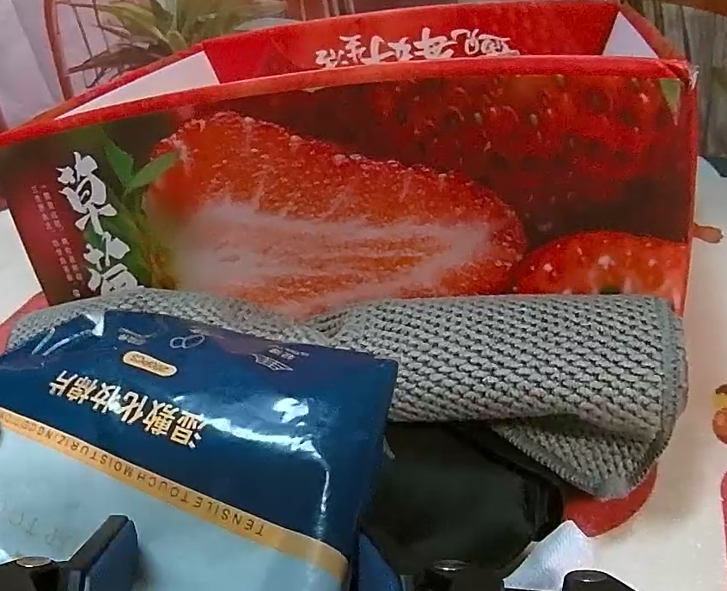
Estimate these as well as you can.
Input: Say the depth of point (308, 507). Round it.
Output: 0.12 m
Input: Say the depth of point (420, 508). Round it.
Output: 0.18 m
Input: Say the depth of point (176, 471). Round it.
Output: 0.13 m
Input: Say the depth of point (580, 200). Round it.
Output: 0.21 m
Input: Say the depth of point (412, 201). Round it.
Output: 0.23 m
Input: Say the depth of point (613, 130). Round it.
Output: 0.19 m
